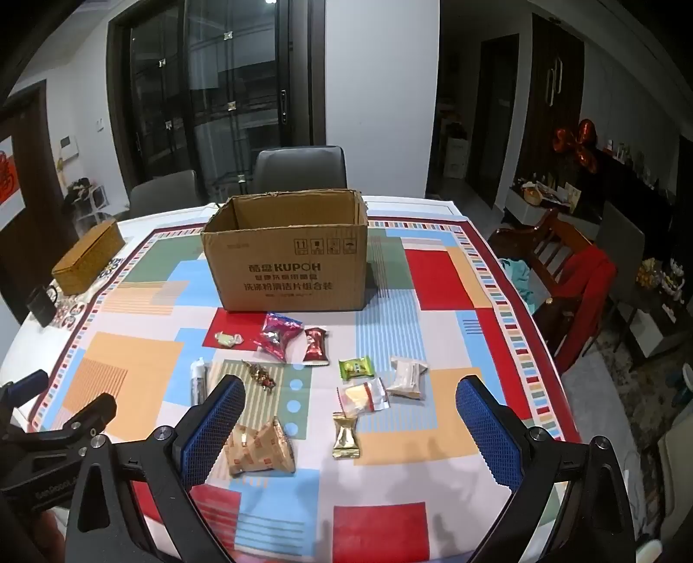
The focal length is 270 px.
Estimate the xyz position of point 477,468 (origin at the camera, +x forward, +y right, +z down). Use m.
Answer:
(0.239, 0.147, 0.197)

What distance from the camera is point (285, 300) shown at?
39.9 cm

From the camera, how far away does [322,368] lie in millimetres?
348

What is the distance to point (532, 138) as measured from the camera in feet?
5.505

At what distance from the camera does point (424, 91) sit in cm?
105.7

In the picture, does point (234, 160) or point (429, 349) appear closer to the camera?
point (429, 349)

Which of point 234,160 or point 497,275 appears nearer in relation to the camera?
point 497,275

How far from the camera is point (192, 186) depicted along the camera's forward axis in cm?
82.8

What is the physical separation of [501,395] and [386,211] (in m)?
0.554

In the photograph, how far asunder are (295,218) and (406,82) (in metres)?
1.196

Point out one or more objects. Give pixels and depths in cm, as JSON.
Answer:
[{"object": "box", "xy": [286, 260], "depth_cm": 34.9}, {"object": "snacks", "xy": [346, 389], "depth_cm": 31.6}]

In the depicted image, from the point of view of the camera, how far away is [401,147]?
1.292 m

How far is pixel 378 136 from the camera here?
4.118 feet

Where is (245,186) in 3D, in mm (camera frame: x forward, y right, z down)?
(1572, -696, -741)

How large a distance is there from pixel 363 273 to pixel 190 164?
1.736 meters

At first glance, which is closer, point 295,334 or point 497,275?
point 295,334

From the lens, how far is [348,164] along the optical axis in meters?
1.375

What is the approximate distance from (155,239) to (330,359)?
0.671 meters
